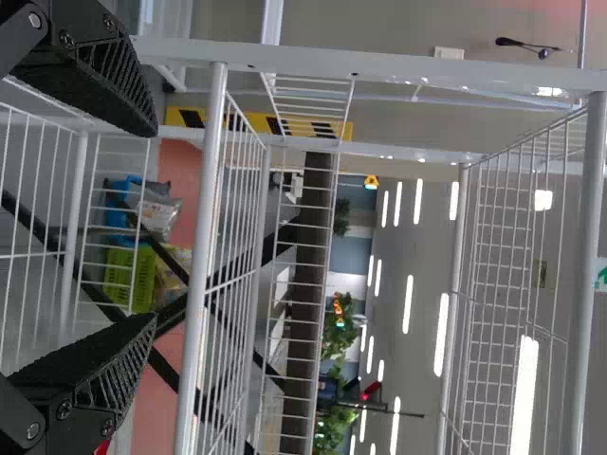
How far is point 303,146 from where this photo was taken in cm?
52.0

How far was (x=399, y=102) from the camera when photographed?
1.51 meters

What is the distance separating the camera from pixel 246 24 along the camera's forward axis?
1.57 m

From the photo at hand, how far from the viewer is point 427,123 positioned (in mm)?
1500

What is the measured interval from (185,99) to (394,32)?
36.14 inches

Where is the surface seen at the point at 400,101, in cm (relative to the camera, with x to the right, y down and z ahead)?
(39.7, -49.5, 150.5)

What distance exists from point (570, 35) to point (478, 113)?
1.547ft

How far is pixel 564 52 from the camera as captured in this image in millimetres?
1465

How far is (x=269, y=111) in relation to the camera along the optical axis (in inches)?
61.43

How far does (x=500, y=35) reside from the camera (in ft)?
4.88

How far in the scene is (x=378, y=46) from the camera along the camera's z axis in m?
1.53

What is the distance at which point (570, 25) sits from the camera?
1467 mm

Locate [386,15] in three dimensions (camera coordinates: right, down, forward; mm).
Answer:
(345, -861, 1526)

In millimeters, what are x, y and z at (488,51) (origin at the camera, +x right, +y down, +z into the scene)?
(751, -696, 1490)
